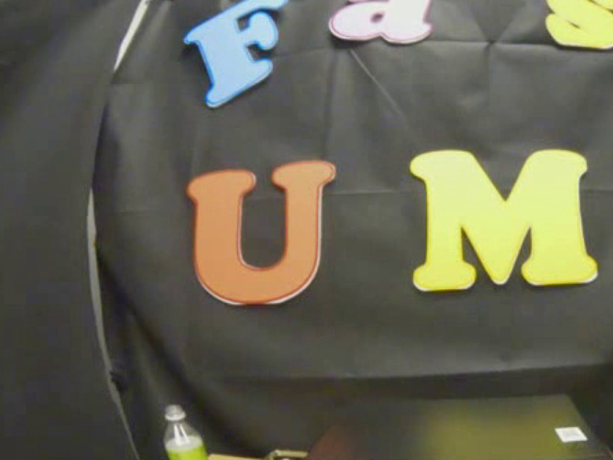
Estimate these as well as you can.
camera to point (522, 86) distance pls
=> 33.7 inches
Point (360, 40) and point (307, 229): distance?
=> 20.3 inches
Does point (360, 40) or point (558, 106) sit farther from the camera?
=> point (360, 40)
